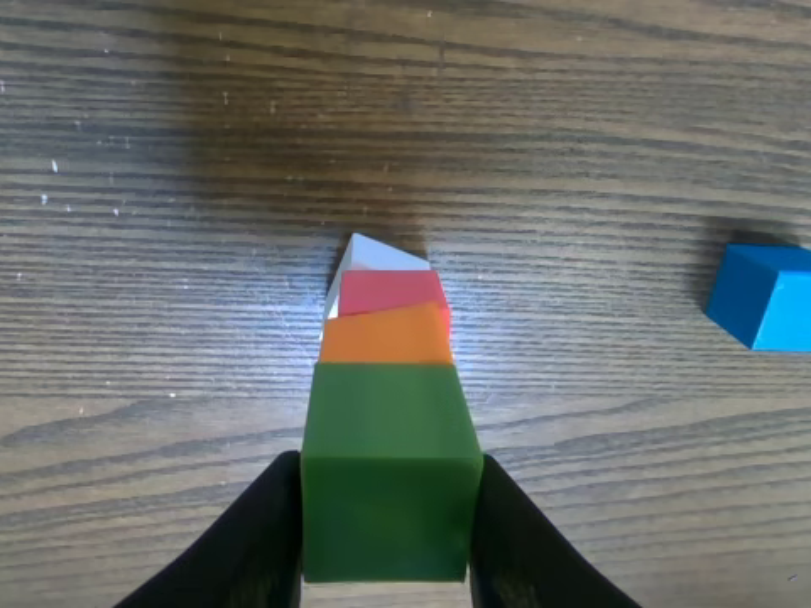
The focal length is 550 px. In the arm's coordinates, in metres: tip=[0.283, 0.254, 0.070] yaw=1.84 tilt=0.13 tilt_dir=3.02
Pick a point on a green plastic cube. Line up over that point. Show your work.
Green plastic cube: at (389, 465)
Going straight down, the gripper lands at: (391, 479)
Gap right in the picture ~ -0.001 m
Gap up in the picture ~ 0.015 m
Picture right, in the arm's axes = (cos(yaw), sin(yaw)) = (cos(1.84), sin(1.84)) = (-0.266, 0.964)
Picture up, in the arm's axes = (-sin(yaw), cos(yaw)) = (-0.964, -0.266)
Move = gap right * picture right + gap up * picture up = -0.001 * (-0.266, 0.964) + 0.015 * (-0.964, -0.266) = (-0.014, -0.005) m
New position = tip + move = (0.283, 0.254) + (-0.014, -0.005) = (0.269, 0.249) m
Distance to move = sqrt((-0.014)**2 + (-0.005)**2) = 0.015 m
Lined up to begin with (within 0.02 m)? 0.015 < 0.02, so yes
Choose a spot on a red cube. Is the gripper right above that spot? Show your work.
Red cube: at (392, 293)
Going straight down, the gripper lands at: (391, 479)
Gap right in the picture ~ 0.001 m
Gap up in the picture ~ 0.020 m
Picture right, in the arm's axes = (cos(yaw), sin(yaw)) = (cos(1.84), sin(1.84)) = (-0.266, 0.964)
Picture up, in the arm's axes = (-sin(yaw), cos(yaw)) = (-0.964, -0.266)
Move = gap right * picture right + gap up * picture up = 0.001 * (-0.266, 0.964) + 0.020 * (-0.964, -0.266) = (-0.020, -0.004) m
New position = tip + move = (0.283, 0.254) + (-0.020, -0.004) = (0.263, 0.250) m
Distance to move = sqrt((-0.020)**2 + (-0.004)**2) = 0.02040 m
Lined up (within 0.02 m)? 0.02040 >= 0.02, so no
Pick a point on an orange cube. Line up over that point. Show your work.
Orange cube: at (387, 340)
Going straight down, the gripper lands at: (391, 479)
Gap right in the picture ~ -0.001 m
Gap up in the picture ~ 0.019 m
Picture right, in the arm's axes = (cos(yaw), sin(yaw)) = (cos(1.84), sin(1.84)) = (-0.266, 0.964)
Picture up, in the arm's axes = (-sin(yaw), cos(yaw)) = (-0.964, -0.266)
Move = gap right * picture right + gap up * picture up = -0.001 * (-0.266, 0.964) + 0.019 * (-0.964, -0.266) = (-0.018, -0.006) m
New position = tip + move = (0.283, 0.254) + (-0.018, -0.006) = (0.265, 0.248) m
Distance to move = sqrt((-0.018)**2 + (-0.006)**2) = 0.019 m
Lined up to begin with (within 0.02 m)? 0.019 < 0.02, so yes
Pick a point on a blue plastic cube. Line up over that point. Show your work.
Blue plastic cube: at (784, 294)
Going straight down, the gripper lands at: (391, 479)
Gap right in the picture ~ 0.114 m
Gap up in the picture ~ 0.013 m
Picture right, in the arm's axes = (cos(yaw), sin(yaw)) = (cos(1.84), sin(1.84)) = (-0.266, 0.964)
Picture up, in the arm's axes = (-sin(yaw), cos(yaw)) = (-0.964, -0.266)
Move = gap right * picture right + gap up * picture up = 0.114 * (-0.266, 0.964) + 0.013 * (-0.964, -0.266) = (-0.043, 0.106) m
New position = tip + move = (0.283, 0.254) + (-0.043, 0.106) = (0.240, 0.360) m
Distance to move = sqrt((-0.043)**2 + 0.106**2) = 0.114 m
Lined up to begin with (within 0.02 m)? 0.114 >= 0.02, so no
